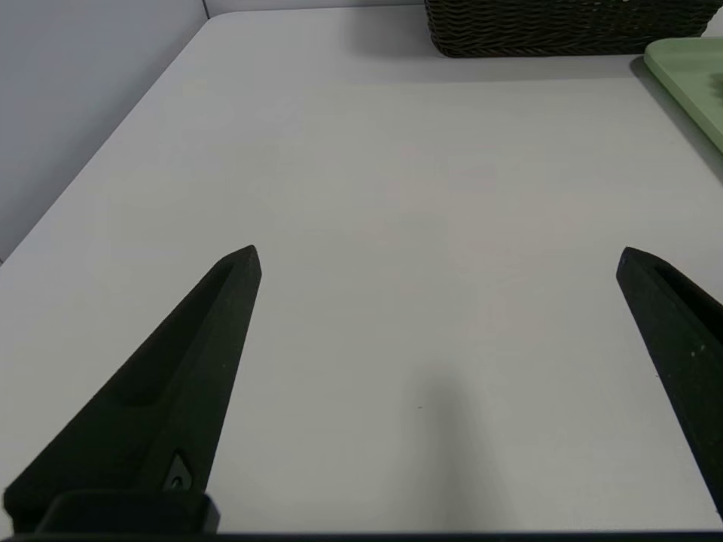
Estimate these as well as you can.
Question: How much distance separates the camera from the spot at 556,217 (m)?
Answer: The depth is 0.264 metres.

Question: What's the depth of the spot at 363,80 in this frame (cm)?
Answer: Approximately 41.1 centimetres.

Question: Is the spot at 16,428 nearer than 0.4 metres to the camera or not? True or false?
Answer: true

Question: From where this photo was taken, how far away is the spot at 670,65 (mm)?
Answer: Depth: 381 millimetres.

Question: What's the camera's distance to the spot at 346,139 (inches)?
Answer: Roughly 13.5 inches from the viewpoint.

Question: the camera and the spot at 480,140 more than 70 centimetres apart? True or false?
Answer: false

